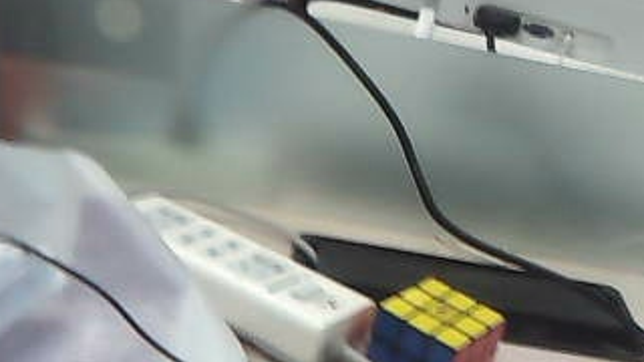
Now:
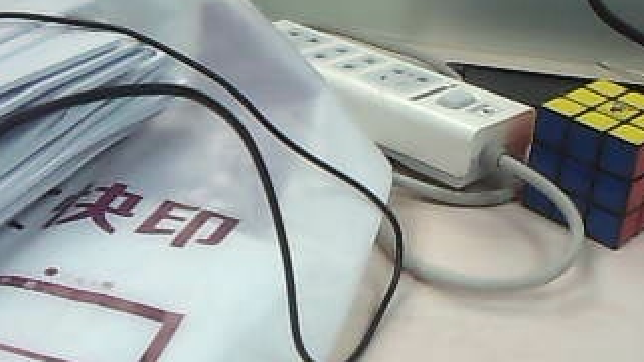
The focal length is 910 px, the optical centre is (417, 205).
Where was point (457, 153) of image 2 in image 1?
[304, 345]
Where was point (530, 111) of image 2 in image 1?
[370, 307]
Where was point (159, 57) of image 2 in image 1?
[43, 263]
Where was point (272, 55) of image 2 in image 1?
[144, 255]
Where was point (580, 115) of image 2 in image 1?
[412, 318]
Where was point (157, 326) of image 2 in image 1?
out of view
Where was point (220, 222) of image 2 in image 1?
out of view
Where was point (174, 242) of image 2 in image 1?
out of view
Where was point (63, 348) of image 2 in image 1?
out of view
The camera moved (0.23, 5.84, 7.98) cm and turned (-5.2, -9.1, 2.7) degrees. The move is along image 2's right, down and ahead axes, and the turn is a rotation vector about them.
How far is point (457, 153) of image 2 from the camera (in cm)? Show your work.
Same point in image 1: (304, 345)
Lens distortion: small
Corrected for the turn = (304, 345) rotated by (5.2, 9.1, -2.7) degrees = (454, 262)
Parallax in y = 262 - 153 = 109 px
Pixels from centre = 262 - 205 = 57 px
Depth = (focal length * move down - pixels from centre * move ahead) / parallax = (910 * 5.84 - 57 * 7.98) / 109 = (5314.4 - 454.86) / 109 = 4859.54 / 109 = 44.6 cm
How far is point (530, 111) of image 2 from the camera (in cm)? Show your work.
Same point in image 1: (370, 307)
Lens distortion: small
Corrected for the turn = (370, 307) rotated by (5.2, 9.1, -2.7) degrees = (518, 223)
Parallax in y = 223 - 111 = 112 px
Pixels from centre = 223 - 205 = 18 px
Depth = (focal length * move down - pixels from centre * move ahead) / parallax = (910 * 5.84 - 18 * 7.98) / 112 = (5314.4 - 143.64) / 112 = 5170.76 / 112 = 46.2 cm
